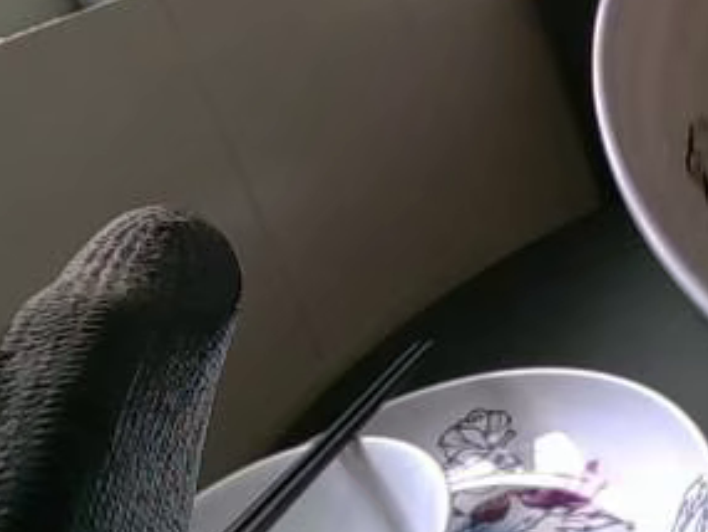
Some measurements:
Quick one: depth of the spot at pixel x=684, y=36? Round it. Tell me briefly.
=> Looks like 19 cm.
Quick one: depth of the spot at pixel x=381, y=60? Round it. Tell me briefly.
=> Looks like 66 cm.
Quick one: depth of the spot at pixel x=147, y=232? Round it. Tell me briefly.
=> Looks like 9 cm.
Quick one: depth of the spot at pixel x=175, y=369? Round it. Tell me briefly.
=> Looks like 9 cm.
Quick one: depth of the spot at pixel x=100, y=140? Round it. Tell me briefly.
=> Looks like 51 cm.
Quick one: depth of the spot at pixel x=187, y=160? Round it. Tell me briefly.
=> Looks like 55 cm.
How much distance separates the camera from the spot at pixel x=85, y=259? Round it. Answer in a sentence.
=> Its depth is about 9 cm.
